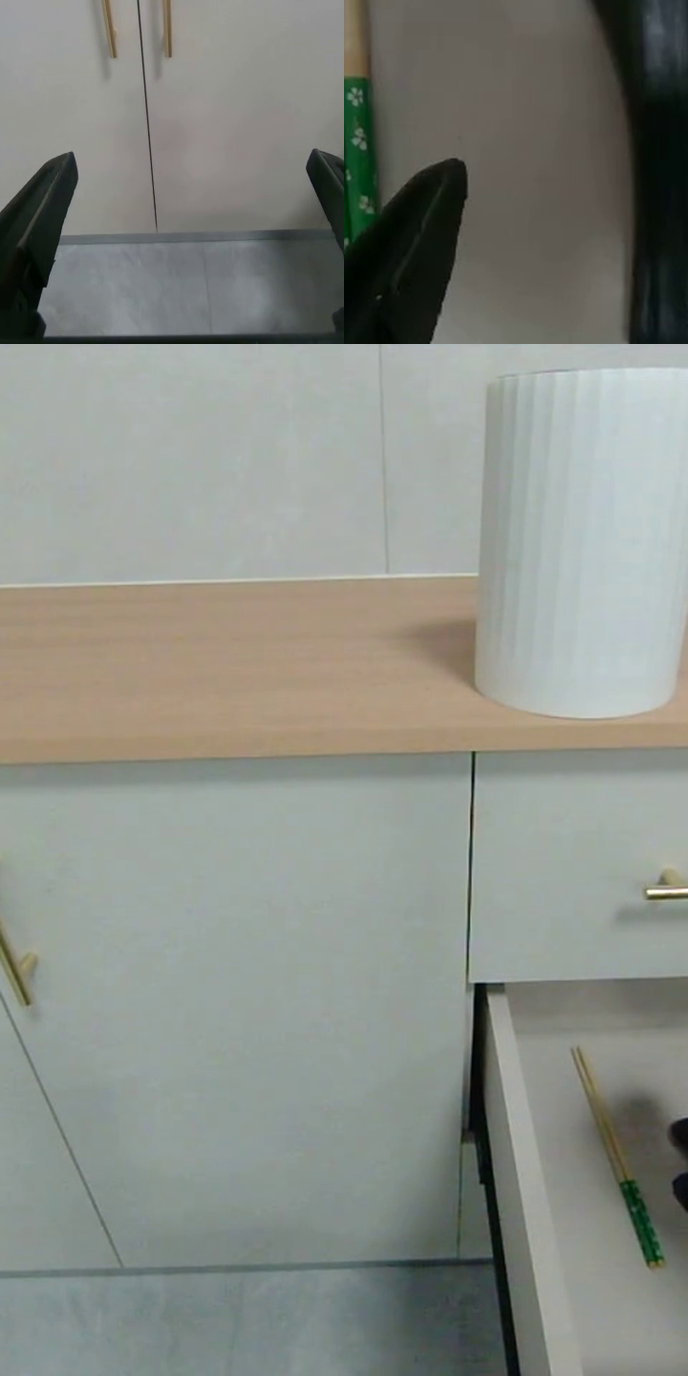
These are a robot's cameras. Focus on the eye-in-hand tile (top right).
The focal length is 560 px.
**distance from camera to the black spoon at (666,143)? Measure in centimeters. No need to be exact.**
14

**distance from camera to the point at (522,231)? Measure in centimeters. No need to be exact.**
17

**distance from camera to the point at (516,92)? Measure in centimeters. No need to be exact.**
16

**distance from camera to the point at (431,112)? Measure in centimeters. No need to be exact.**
17

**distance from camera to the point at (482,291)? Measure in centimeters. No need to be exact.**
17

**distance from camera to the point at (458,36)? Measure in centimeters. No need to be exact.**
16

